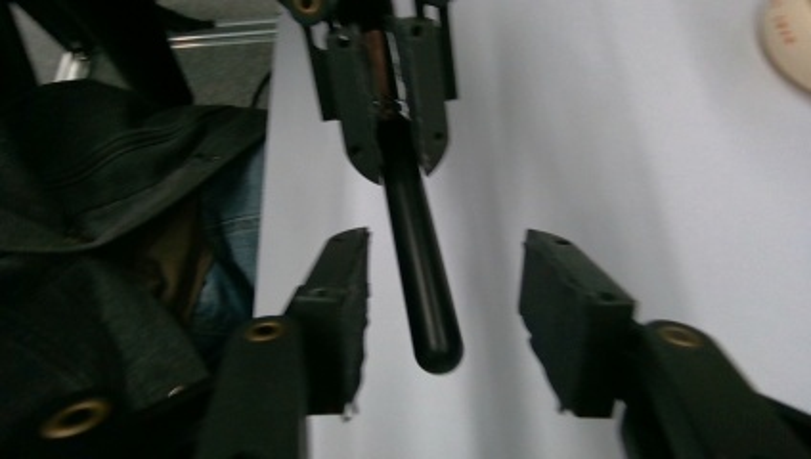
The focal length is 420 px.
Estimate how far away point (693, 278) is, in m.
0.19
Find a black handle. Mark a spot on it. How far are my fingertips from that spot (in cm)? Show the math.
Where the fingertips would meet: at (437, 253), depth ≈ 11.2 cm
Black handle: at (429, 301), depth ≈ 9.9 cm
Ahead = object depth - fingertip depth = 9.9 - 11.2 = -1.3 cm
Right of the fingertips ≈ -0.3 cm
Down from the fingertips ≈ 1.1 cm
Distance = √(ahead² + right² + down²) = √((-1.3)² + (-0.3)² + 1.1²) = 1.7 cm
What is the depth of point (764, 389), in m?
0.17
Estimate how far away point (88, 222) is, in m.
0.26
